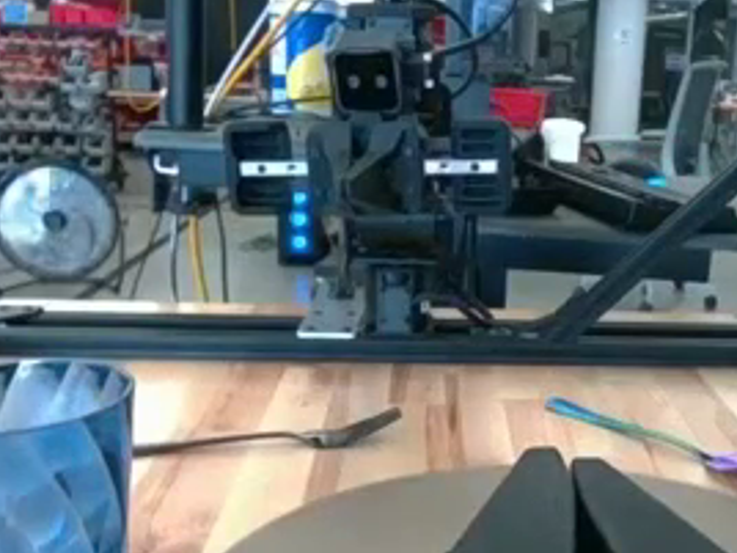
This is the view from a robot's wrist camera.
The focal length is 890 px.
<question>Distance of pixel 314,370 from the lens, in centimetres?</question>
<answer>Looks like 74.4 centimetres.</answer>
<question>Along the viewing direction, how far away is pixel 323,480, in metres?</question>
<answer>That's 0.562 metres.</answer>
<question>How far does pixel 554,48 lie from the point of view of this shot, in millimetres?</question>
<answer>Somewhere near 4101 millimetres.</answer>
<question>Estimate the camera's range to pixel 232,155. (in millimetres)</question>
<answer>I'd say 624 millimetres.</answer>
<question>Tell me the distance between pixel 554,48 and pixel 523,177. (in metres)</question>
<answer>Straight line: 3.137 metres.</answer>
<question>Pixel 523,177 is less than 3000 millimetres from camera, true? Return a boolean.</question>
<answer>true</answer>
